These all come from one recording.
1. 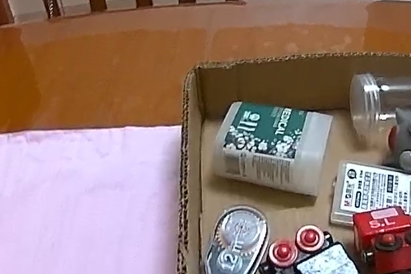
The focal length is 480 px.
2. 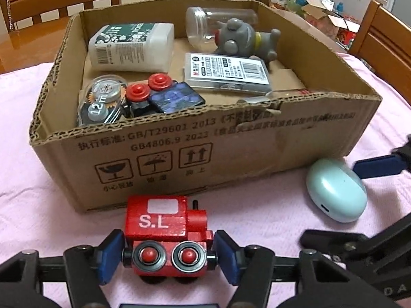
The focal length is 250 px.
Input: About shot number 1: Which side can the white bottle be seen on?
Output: right
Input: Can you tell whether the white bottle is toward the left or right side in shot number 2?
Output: left
